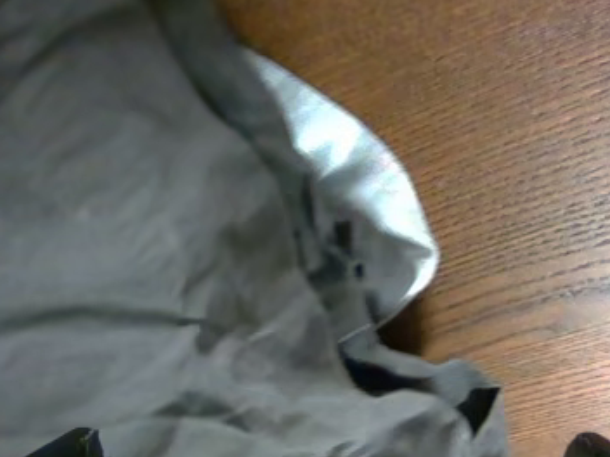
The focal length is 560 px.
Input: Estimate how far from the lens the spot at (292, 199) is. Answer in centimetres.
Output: 17.7 cm.
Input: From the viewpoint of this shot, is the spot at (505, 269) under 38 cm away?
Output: Yes.
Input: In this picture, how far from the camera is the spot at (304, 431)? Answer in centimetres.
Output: 19.3 cm.
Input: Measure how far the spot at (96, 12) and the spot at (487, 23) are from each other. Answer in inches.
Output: 4.4 in.
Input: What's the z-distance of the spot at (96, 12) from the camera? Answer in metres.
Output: 0.166 m.
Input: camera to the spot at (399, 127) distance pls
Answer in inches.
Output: 6.6 in.
